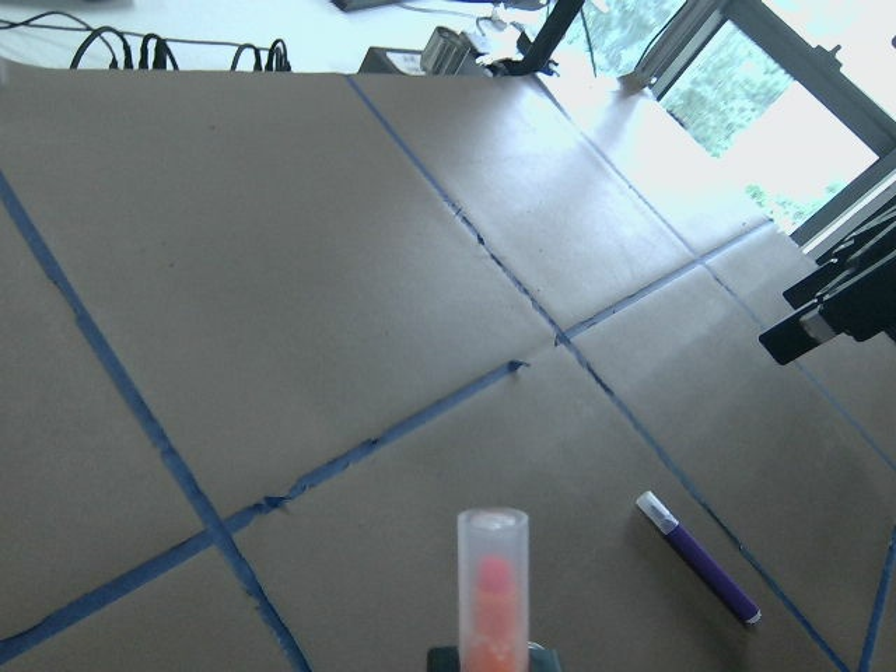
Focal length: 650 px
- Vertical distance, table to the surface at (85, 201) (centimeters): 0.0
